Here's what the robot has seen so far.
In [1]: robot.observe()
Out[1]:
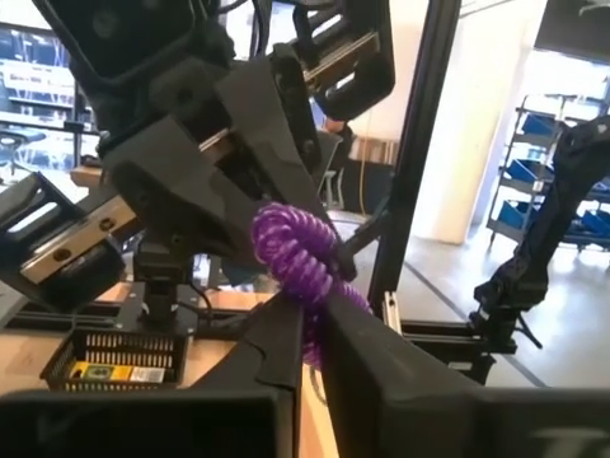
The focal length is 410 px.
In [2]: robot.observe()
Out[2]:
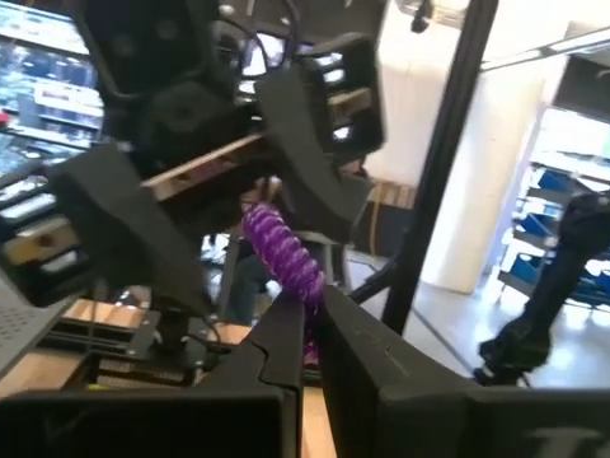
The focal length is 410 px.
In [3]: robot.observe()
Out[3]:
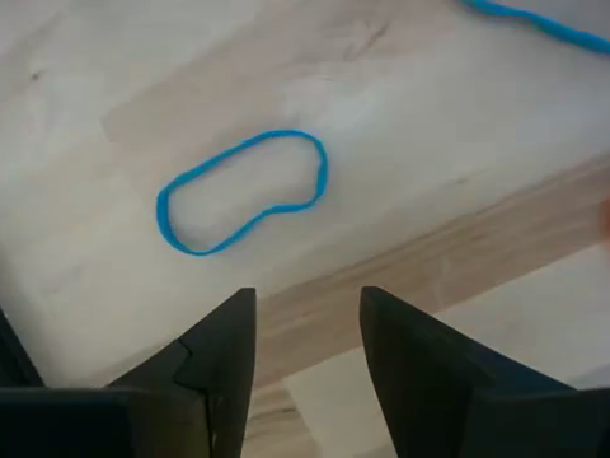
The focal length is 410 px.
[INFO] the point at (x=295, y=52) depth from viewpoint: 0.5 ft
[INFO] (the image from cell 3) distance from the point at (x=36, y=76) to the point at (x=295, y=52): 0.4 ft
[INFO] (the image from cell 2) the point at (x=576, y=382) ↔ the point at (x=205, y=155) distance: 12.0 ft
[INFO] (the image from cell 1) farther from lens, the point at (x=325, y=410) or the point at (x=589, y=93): the point at (x=589, y=93)
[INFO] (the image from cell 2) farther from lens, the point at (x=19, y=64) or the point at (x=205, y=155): the point at (x=19, y=64)
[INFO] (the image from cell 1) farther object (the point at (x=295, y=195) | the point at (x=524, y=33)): the point at (x=524, y=33)
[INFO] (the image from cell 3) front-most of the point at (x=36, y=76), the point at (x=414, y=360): the point at (x=414, y=360)
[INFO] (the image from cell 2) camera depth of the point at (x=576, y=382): 10.0 ft
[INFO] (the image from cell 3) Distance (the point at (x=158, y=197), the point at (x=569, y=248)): 0.5 ft
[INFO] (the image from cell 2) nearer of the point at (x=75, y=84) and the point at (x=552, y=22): the point at (x=552, y=22)
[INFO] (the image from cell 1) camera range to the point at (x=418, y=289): 10.4 ft
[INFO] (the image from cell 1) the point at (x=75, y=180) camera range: 5.7 ft
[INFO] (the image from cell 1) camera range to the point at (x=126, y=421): 0.1 ft
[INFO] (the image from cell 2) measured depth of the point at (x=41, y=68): 12.7 ft
